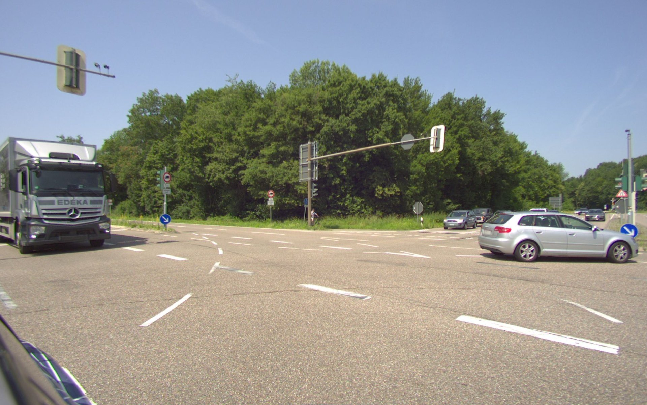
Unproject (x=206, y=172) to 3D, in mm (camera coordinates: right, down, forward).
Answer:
(-13803, -3421, 41544)

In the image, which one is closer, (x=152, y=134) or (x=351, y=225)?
(x=351, y=225)

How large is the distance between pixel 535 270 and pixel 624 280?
1.55 meters

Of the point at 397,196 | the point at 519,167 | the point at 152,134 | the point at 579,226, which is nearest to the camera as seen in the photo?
the point at 579,226

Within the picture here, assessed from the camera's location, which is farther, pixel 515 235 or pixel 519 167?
pixel 519 167

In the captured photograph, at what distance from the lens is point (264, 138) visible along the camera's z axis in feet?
114

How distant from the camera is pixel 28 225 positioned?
10.8 meters

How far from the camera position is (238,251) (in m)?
10.8

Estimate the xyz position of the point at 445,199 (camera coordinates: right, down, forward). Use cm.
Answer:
(1901, -30, 5013)

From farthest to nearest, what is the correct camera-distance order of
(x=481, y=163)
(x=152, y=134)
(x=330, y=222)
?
(x=152, y=134), (x=481, y=163), (x=330, y=222)

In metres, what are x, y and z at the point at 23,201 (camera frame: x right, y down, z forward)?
(-9.57, 0.01, 10.90)

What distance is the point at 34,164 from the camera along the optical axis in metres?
11.0

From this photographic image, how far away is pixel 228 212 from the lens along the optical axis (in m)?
43.1

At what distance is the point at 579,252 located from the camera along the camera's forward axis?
9346 millimetres

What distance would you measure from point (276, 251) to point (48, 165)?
26.7 feet

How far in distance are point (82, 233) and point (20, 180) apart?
270 cm

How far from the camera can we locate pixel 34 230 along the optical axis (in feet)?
35.5

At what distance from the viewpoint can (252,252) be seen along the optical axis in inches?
418

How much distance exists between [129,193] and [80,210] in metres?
50.7

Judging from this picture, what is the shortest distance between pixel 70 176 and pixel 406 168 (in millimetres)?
31742

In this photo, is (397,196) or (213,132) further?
(213,132)

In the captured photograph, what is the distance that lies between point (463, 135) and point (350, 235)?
30.1 metres

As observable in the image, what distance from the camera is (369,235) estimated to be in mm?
20803
